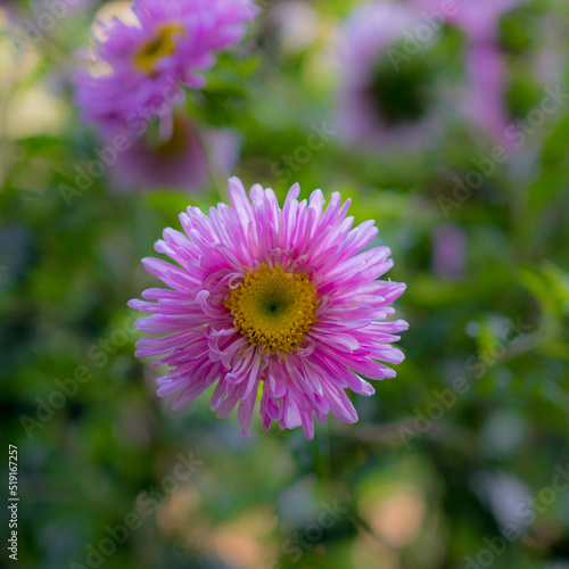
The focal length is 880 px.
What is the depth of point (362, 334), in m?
0.207
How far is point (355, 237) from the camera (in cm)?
20.4
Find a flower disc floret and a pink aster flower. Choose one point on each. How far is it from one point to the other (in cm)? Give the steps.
Flower disc floret: at (274, 308), depth ≈ 21.8 cm
Pink aster flower: at (272, 307), depth ≈ 21.8 cm
Offset in the image plane ≈ 0.1 cm
Depth offset = 21.8 − 21.8 = 0.0 cm
Total distance = √(offset in the image plane² + depth offset²) = √(0.1² + 0.0²) = 0.1 cm
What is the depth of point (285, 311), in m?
0.218
